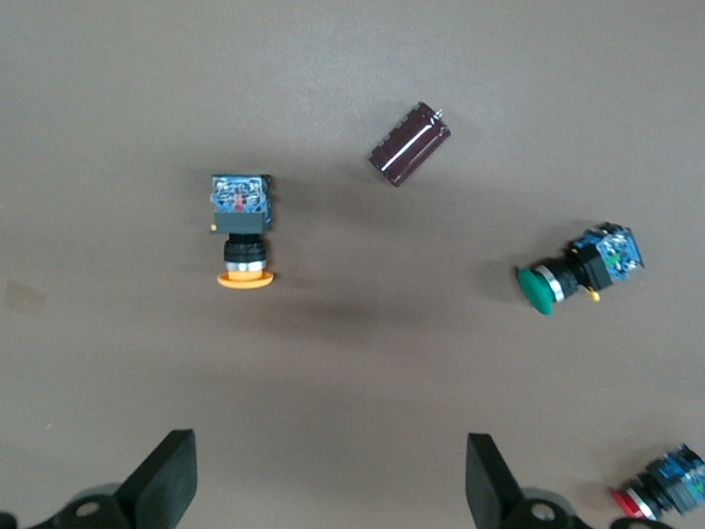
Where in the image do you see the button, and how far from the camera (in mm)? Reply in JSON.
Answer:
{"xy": [241, 232], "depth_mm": 314}

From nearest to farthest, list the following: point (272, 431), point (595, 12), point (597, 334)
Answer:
point (595, 12), point (597, 334), point (272, 431)

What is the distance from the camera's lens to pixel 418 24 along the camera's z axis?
0.996 ft

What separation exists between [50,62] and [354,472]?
38.9 centimetres

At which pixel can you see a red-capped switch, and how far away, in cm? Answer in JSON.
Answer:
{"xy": [661, 490], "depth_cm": 37.8}

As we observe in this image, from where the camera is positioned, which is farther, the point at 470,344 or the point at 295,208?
the point at 470,344

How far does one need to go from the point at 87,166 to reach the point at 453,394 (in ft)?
1.08

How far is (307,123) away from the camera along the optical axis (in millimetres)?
323

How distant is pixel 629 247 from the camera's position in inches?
12.38

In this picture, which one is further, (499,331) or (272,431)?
(272,431)

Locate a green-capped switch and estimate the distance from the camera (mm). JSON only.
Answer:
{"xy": [571, 270], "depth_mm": 325}

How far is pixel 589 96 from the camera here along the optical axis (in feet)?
1.02

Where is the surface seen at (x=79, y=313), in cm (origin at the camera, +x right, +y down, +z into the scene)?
(-21.6, 3.9, 36.8)

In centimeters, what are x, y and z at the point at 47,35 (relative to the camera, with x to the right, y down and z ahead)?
(-20.2, -15.2, 31.3)

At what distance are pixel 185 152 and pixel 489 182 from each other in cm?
21.8

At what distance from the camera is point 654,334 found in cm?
35.9

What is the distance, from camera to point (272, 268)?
35.3 centimetres

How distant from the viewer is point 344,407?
38.5cm

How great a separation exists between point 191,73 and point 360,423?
29.7 centimetres

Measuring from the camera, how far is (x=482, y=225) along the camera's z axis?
0.34 metres
